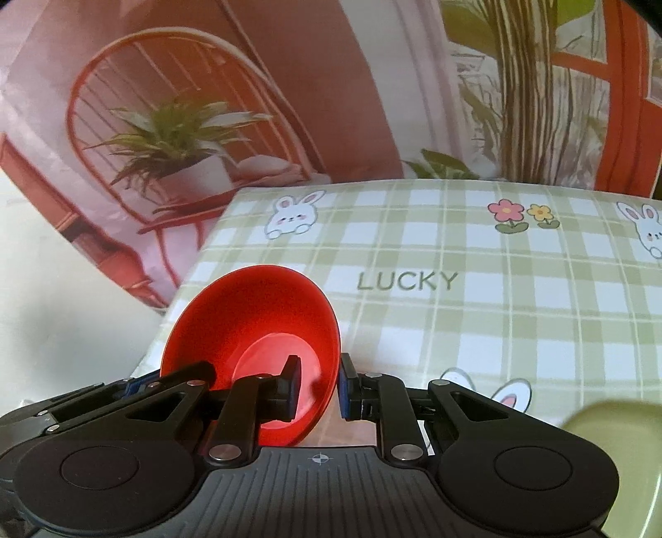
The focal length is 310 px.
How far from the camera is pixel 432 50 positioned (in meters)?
0.24

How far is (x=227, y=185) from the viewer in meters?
0.49

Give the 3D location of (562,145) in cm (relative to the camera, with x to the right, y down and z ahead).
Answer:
(29.6, -17.5, 26.3)

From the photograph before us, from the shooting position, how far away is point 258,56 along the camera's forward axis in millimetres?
276

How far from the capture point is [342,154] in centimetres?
40.3

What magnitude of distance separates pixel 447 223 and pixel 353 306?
13.5cm

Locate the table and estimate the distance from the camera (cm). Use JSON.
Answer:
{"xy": [496, 289], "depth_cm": 23.8}

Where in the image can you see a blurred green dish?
[612,455]

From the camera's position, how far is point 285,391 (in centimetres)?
9.4

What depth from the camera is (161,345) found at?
0.34 meters

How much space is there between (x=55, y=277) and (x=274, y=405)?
96.3 centimetres

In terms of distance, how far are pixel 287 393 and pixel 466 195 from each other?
31.8cm

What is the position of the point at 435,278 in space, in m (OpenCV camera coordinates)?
(0.103, -0.009, 0.267)

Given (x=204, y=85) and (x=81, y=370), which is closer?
(x=204, y=85)

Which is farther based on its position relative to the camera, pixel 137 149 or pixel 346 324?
pixel 137 149

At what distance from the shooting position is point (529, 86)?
225 millimetres

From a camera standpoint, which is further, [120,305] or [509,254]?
[120,305]

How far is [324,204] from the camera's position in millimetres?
389

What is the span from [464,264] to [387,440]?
24.3cm
